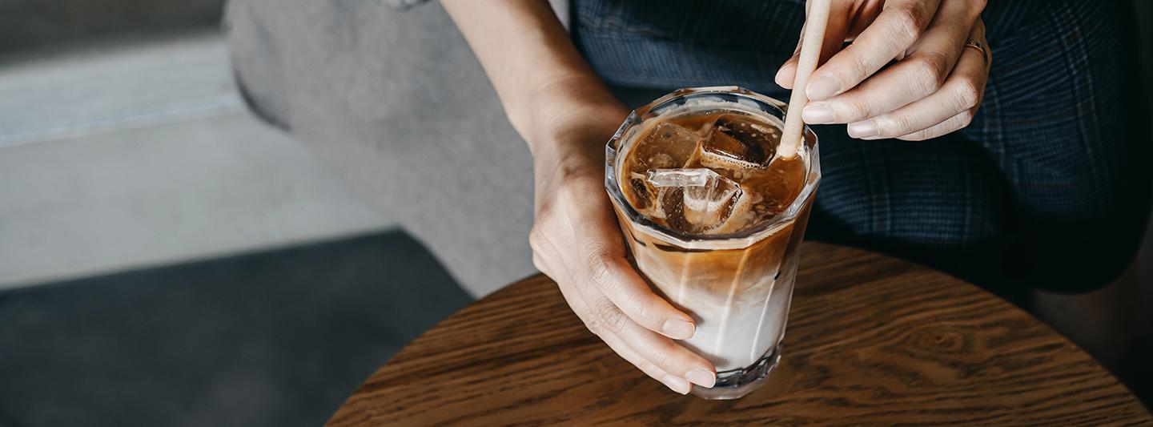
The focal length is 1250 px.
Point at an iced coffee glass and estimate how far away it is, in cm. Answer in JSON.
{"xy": [716, 220], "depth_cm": 50.9}
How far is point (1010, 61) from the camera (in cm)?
75.5
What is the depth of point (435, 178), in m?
0.87
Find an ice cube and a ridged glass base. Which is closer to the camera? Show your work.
Ice cube: at (694, 198), depth: about 51.3 cm
Ridged glass base: at (741, 379), depth: about 59.0 cm
Compare the depths: 51.3 < 59.0
Answer: ice cube
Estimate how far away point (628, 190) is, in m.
0.52
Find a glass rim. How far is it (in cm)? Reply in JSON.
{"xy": [708, 238], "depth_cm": 49.3}
